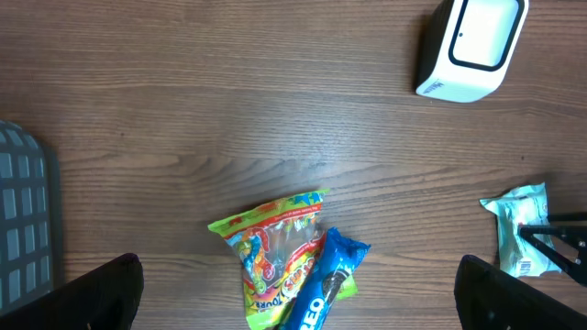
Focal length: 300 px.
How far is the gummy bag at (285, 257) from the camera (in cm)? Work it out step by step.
Actual span ≈ 11.2 cm
Opposite edges: (266, 203), (297, 291)
Apparent span = √((297 − 266)² + (291 − 203)²) = 93 px
Depth = focal length × actual span ÷ apparent span = 300 × 11.2 ÷ 93 = 36.1 cm
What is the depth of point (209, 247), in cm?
37.6
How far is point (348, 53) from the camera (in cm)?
40.3
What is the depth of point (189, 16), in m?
0.382
